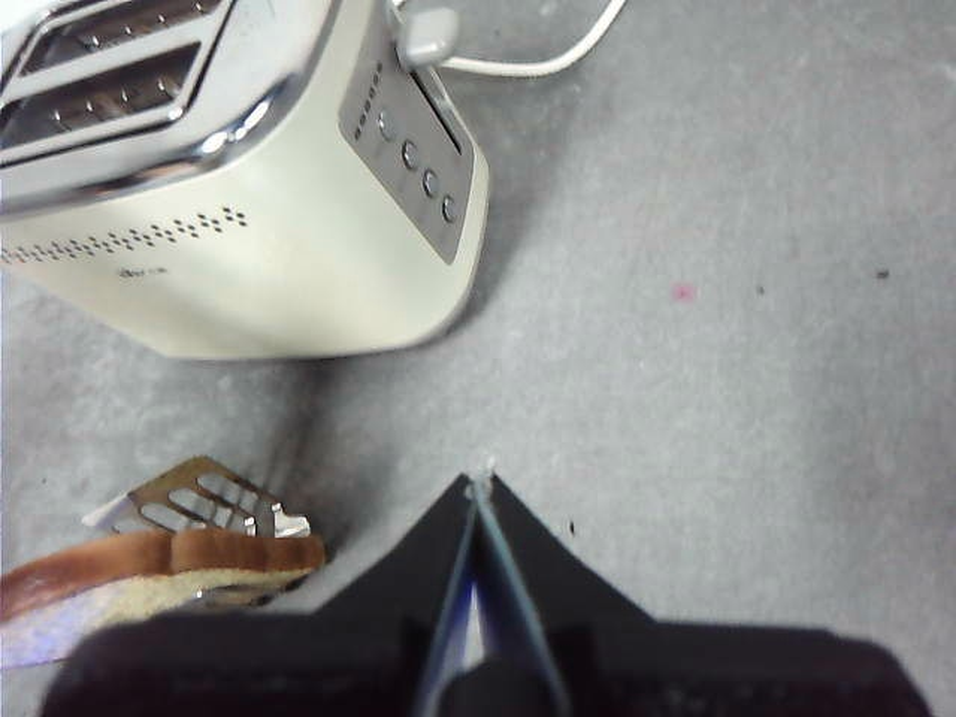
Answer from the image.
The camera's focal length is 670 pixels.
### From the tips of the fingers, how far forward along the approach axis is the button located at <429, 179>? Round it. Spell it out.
twenty-three centimetres

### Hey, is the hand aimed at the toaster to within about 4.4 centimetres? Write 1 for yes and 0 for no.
0

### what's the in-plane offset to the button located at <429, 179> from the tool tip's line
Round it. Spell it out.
left three centimetres, up three centimetres

